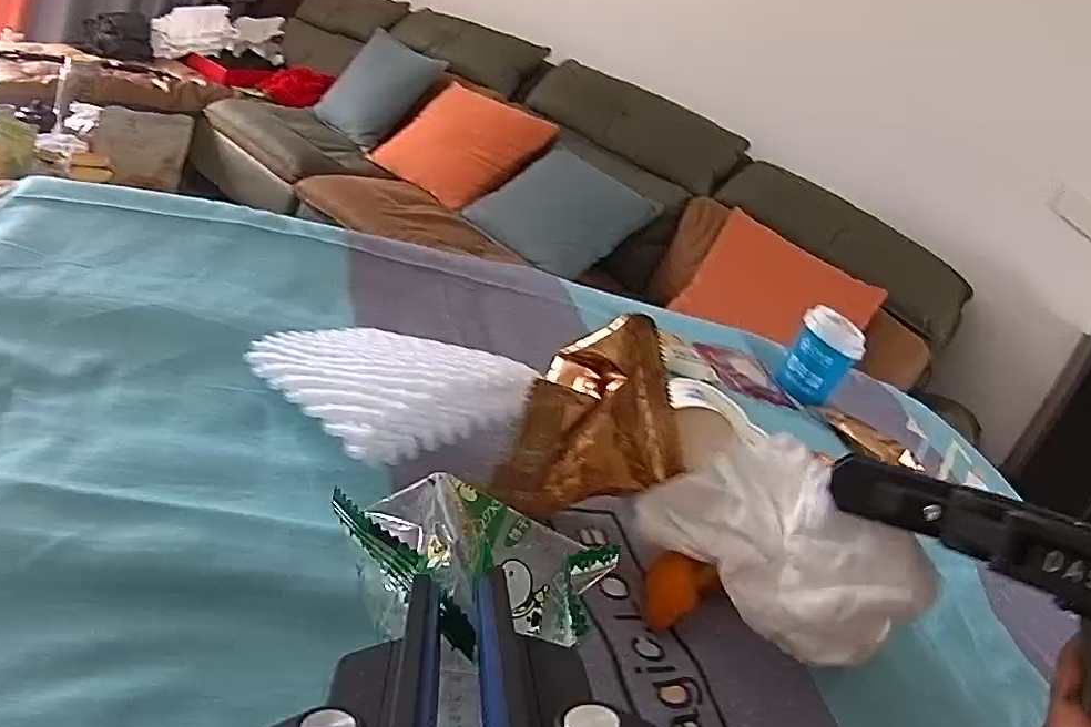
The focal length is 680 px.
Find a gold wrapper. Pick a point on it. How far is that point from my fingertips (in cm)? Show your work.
Where the fingertips would meet: pixel (448, 593), depth ~ 13.1 cm
Gold wrapper: pixel (595, 430), depth ~ 23.4 cm
Ahead = object depth - fingertip depth = 23.4 - 13.1 = 10.3 cm
Right of the fingertips ~ 5.1 cm
Down from the fingertips ~ -3.0 cm
Distance = sqrt(ahead**2 + right**2 + down**2) = sqrt(10.3**2 + 5.1**2 + (-3.0)**2) = 11.9 cm
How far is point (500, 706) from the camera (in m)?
0.08
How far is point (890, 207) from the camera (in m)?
1.36
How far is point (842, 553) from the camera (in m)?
0.21
